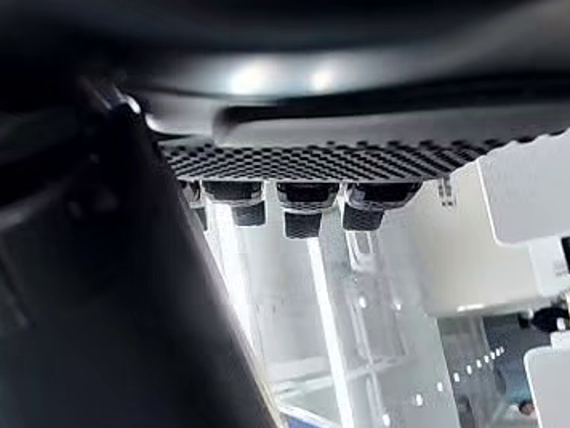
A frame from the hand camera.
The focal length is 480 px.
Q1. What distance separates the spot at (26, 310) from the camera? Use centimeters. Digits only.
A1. 4.7

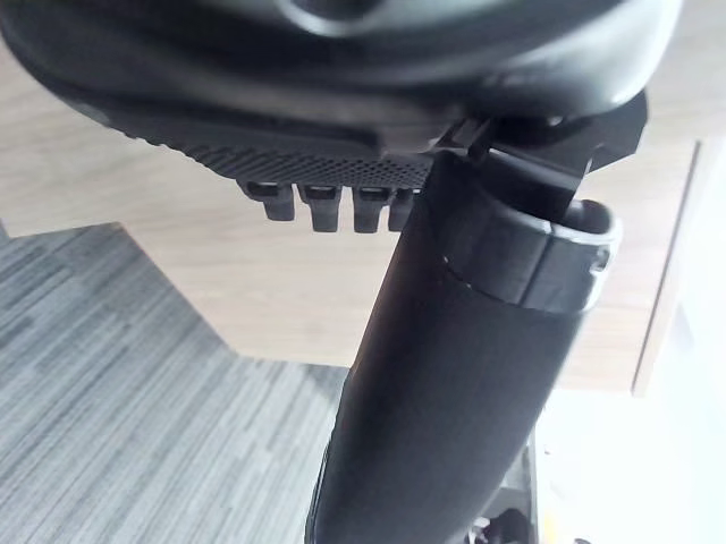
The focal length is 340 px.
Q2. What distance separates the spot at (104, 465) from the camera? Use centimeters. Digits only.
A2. 62.4

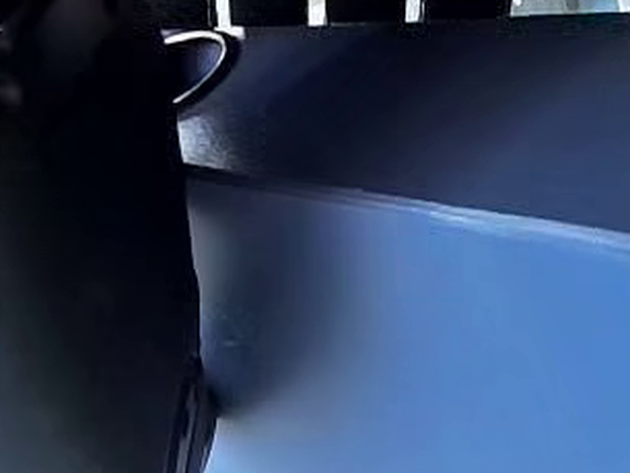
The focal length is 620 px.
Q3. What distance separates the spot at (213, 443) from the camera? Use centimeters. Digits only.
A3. 9.8

